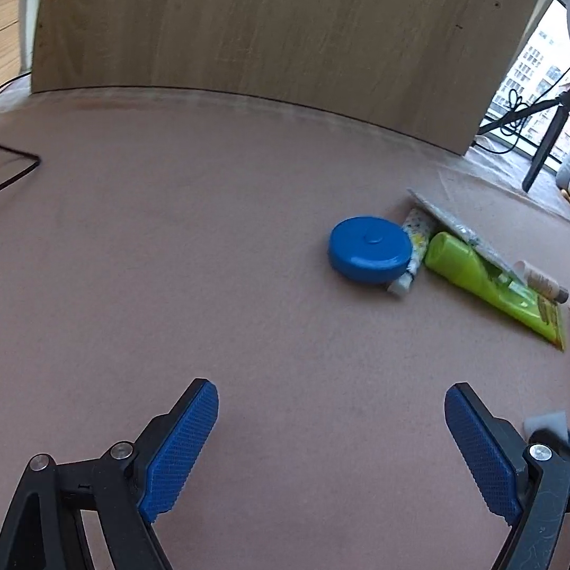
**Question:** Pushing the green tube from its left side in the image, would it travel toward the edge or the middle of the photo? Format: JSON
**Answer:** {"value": "the edge"}

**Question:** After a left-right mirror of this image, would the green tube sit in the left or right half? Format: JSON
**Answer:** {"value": "left"}

